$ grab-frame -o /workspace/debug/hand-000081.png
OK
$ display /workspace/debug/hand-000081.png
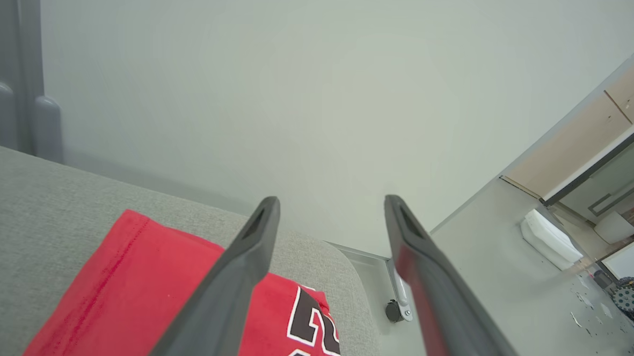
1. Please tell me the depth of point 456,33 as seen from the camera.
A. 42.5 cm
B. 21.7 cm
A.
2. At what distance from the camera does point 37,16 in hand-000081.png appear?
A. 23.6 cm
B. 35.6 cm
B.
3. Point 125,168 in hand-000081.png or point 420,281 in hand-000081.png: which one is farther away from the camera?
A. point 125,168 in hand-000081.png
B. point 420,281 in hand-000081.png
A.
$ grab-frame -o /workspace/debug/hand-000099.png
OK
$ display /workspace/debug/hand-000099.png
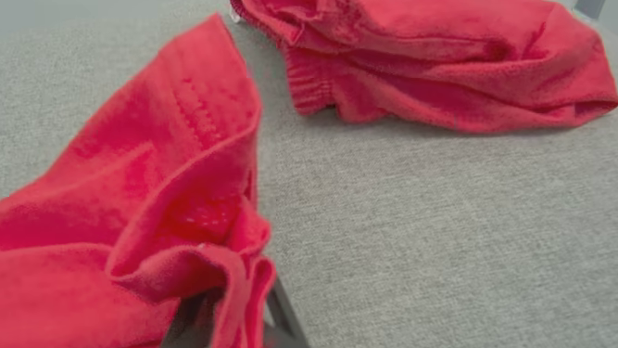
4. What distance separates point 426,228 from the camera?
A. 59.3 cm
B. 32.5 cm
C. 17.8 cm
C.
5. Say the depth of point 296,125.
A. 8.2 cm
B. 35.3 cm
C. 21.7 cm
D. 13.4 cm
C.
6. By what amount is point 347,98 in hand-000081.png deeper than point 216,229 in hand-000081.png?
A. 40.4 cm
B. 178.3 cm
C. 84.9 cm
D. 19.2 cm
D.
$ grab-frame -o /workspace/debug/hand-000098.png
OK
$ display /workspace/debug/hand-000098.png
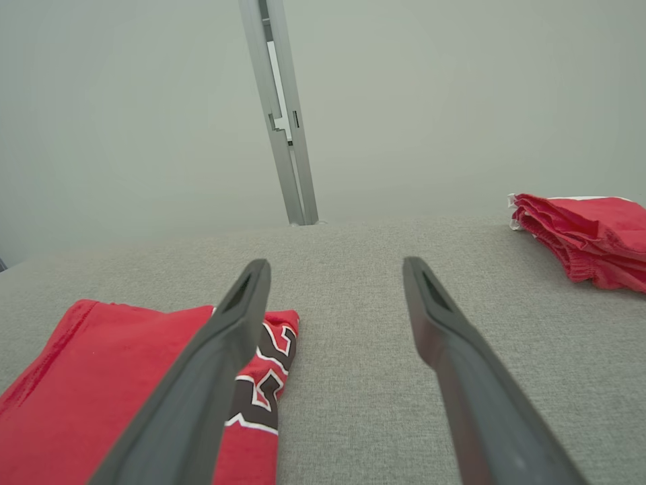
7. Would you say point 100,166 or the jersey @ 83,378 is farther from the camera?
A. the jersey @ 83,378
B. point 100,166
B.
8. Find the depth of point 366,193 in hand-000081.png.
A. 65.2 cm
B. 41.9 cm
A.
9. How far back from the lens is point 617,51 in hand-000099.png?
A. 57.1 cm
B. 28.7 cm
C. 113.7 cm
B.
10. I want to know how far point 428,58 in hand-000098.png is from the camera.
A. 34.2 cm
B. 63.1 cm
B.
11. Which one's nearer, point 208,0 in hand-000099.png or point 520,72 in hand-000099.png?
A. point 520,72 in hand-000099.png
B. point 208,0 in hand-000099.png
A.
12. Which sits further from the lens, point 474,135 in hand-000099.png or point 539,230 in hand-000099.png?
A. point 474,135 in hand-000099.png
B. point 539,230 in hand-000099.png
A.
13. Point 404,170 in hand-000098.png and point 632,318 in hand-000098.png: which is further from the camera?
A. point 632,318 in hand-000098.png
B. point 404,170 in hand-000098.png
B.
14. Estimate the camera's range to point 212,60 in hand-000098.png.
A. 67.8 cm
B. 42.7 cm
A.
